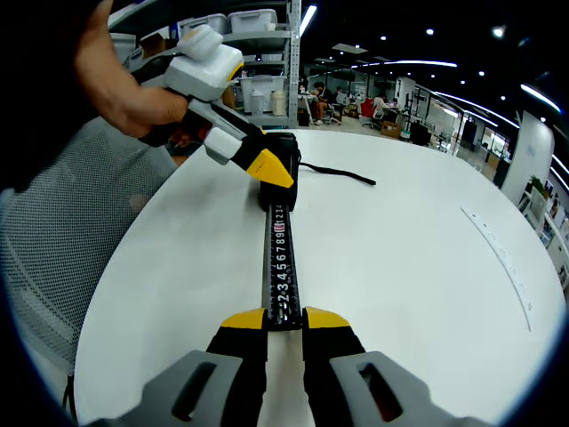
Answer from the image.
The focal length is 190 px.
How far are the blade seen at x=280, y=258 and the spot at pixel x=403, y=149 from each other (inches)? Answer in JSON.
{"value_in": 23.1}
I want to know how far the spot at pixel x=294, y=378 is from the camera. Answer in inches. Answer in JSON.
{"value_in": 3.6}
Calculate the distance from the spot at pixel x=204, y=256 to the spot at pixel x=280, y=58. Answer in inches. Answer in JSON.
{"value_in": 92.9}
